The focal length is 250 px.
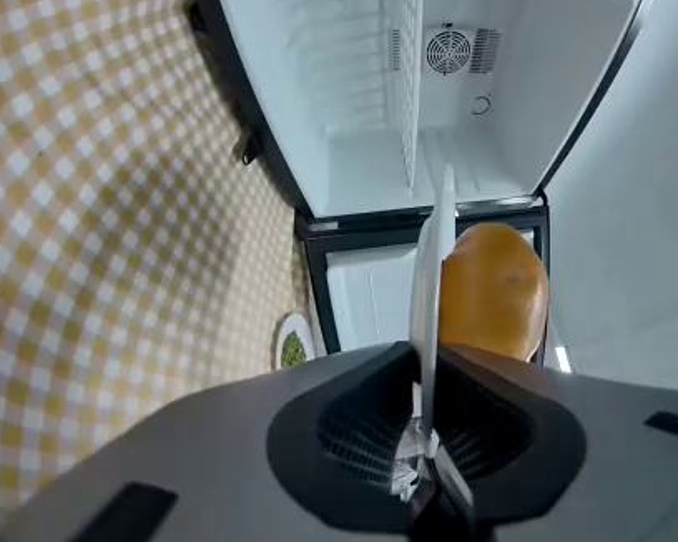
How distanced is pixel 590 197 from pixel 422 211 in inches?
95.60

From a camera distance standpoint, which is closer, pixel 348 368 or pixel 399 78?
pixel 348 368

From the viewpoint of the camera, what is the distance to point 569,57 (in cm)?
16.4

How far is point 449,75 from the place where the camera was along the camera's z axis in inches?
13.96

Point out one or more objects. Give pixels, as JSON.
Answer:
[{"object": "food", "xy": [492, 286]}, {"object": "plate", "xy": [429, 273]}]

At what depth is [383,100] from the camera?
43.0cm

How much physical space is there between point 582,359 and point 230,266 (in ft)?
14.191

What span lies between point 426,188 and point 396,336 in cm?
28.3

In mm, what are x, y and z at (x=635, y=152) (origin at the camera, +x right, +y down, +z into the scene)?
(2159, -793, 878)

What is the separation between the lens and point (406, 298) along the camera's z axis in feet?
1.442

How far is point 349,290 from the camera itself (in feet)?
1.436

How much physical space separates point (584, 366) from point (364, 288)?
4.144 m

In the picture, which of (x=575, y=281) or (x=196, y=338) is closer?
(x=196, y=338)

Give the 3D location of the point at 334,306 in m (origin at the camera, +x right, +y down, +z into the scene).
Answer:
(-0.008, 0.060, 0.440)

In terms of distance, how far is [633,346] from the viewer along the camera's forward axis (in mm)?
1617

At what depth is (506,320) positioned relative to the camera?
10.6cm

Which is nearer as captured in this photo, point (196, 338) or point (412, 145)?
point (196, 338)

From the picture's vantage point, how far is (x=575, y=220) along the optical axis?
74.69 inches
